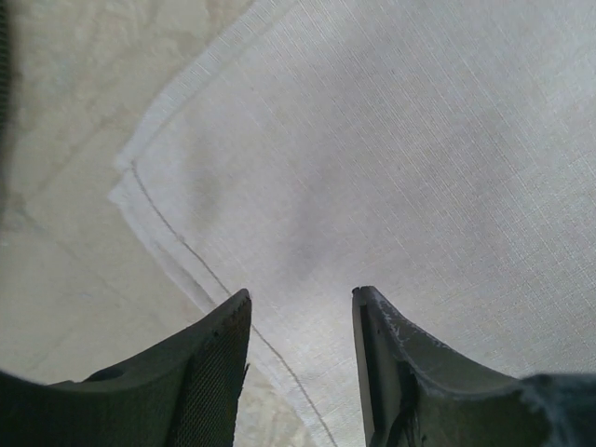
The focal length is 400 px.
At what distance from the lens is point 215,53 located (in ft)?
0.602

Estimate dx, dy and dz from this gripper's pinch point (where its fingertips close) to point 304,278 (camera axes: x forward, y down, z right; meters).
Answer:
(0.053, 0.001, -0.001)

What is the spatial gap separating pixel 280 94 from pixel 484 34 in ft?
0.291

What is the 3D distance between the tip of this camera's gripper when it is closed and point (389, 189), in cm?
6.5

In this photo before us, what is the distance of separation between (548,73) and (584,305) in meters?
0.105

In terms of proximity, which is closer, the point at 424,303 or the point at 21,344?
the point at 424,303

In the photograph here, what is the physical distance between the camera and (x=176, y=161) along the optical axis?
0.201 metres

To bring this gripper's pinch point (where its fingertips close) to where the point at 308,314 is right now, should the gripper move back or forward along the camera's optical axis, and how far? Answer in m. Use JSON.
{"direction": "forward", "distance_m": 0.058}

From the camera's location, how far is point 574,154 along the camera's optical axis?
158mm

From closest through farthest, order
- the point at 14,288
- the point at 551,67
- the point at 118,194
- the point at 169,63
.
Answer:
the point at 551,67, the point at 169,63, the point at 118,194, the point at 14,288

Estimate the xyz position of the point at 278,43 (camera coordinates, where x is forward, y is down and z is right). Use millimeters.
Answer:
(176, -79, -8)

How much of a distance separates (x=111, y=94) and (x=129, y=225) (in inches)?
2.59

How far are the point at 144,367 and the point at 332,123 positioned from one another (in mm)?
131

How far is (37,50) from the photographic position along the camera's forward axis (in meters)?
0.203

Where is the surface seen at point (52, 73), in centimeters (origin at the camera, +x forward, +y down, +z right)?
(20.5, -7.4, -11.9)

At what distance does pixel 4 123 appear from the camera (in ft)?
0.712

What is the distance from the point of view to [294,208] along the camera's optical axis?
193mm

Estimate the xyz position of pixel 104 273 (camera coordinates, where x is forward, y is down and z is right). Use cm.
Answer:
(22.9, 2.8, -10.6)

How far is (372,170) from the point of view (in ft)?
0.590

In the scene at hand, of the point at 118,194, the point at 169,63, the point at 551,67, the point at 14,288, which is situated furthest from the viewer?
the point at 14,288

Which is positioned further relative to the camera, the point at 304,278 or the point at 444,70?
the point at 304,278

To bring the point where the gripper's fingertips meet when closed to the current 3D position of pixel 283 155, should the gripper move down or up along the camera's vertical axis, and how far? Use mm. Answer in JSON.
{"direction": "up", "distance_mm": 58}

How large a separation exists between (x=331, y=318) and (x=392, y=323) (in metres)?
0.098

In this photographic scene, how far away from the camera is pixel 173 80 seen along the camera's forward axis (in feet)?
0.627

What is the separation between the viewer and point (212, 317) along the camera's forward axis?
0.116 metres

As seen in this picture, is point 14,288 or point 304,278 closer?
point 304,278

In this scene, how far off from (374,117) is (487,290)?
9.6 centimetres
